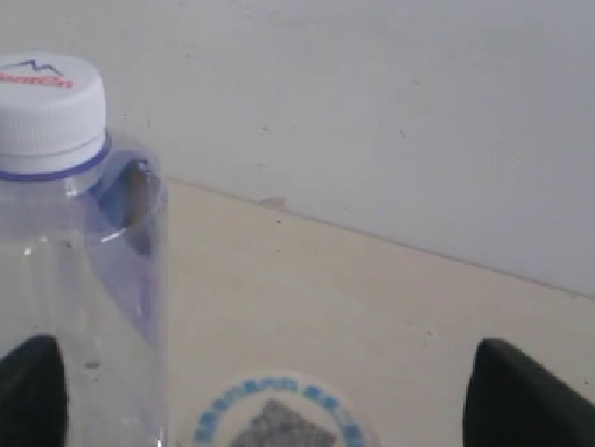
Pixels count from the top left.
Say how far the taller bluish bottle near (55,272) is from the point at (513,314). Report lengths in cm.
Straight line: 33.4 cm.
Work out how far the point at (294,213) is from the camera's viewpoint. Report lengths in cm.
It's about 50.9 cm away.
How long would a straight line from the point at (193,231) to the point at (458,440) be in cm?
approx 22.2 cm
Using depth, how far is the point at (294,213) from the point at (591,233) in cm?
Roughly 19.8 cm in a straight line.
What's the 3D distance the point at (371,159) to the point at (53,152) in cm?
The distance is about 32.7 cm.
Pick the farther one: the taller bluish bottle near (55,272) or the point at (193,231).
The farther one is the point at (193,231).
At what distance from the camera does the point at (513,314) appear in cm?
43.9 cm.
What depth does the camera see the point at (371,159) at in cm?
About 46.3 cm.
